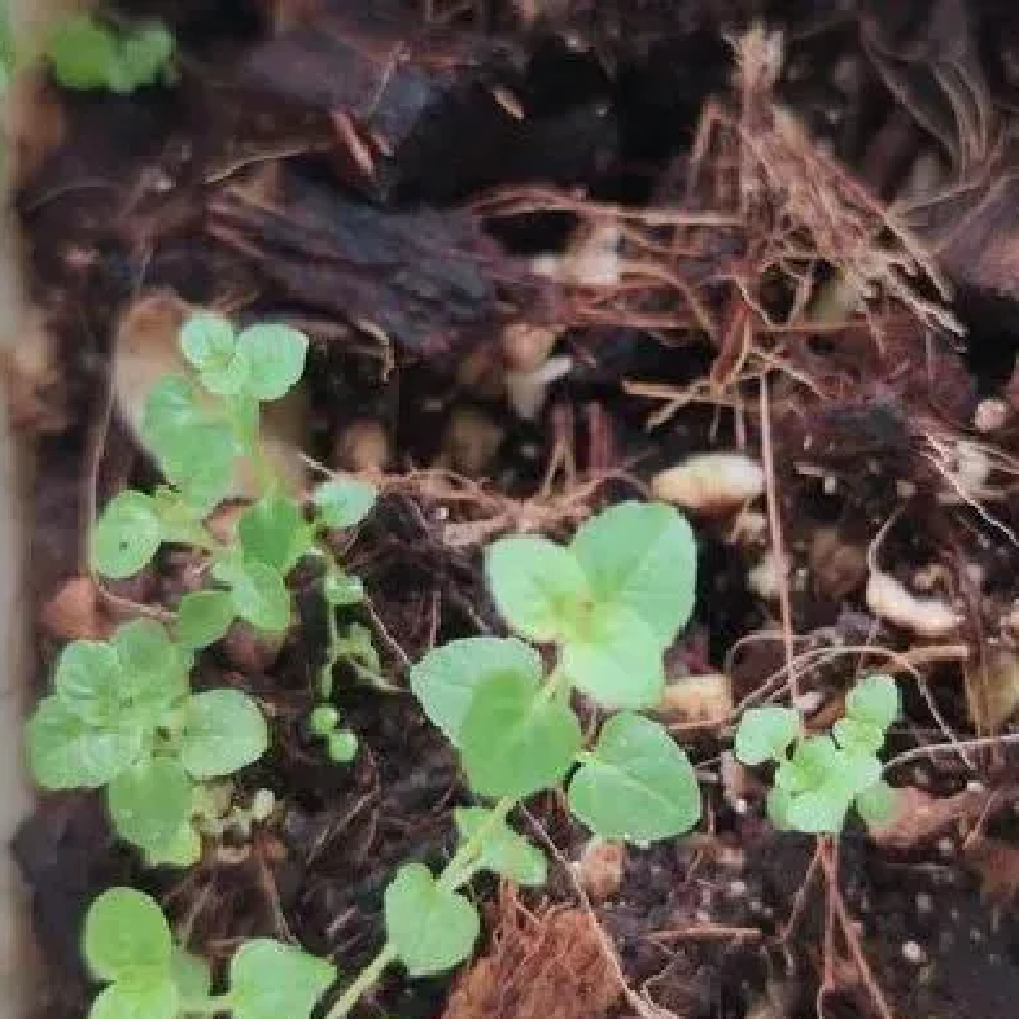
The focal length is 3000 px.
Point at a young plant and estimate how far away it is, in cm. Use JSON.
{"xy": [263, 532], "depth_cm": 20.5}
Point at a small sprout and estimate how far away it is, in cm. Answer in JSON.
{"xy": [825, 761], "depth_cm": 20.0}
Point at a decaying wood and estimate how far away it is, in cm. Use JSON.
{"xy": [366, 260], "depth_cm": 22.1}
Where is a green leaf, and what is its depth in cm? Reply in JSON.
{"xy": [641, 563], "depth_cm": 18.4}
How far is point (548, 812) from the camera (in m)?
0.214
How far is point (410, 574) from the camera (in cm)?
22.0
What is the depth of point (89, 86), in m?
0.233
